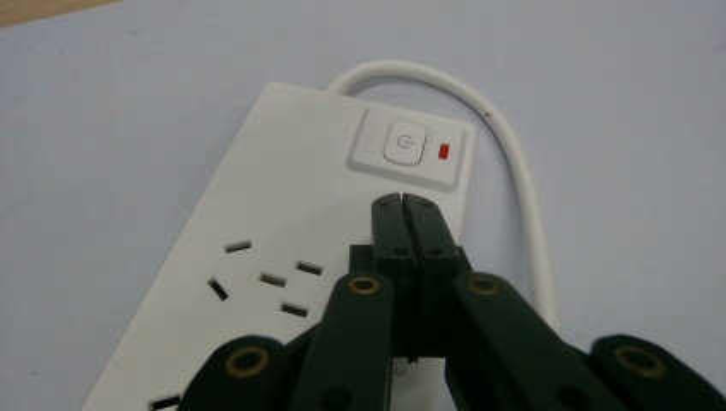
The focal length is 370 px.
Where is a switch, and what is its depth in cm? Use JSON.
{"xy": [406, 134], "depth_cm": 13.3}
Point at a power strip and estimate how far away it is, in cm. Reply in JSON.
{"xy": [329, 149], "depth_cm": 13.3}
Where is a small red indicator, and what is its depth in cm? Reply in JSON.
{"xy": [444, 146], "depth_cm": 13.2}
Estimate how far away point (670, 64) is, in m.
0.191
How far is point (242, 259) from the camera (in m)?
0.112
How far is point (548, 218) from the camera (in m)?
0.148
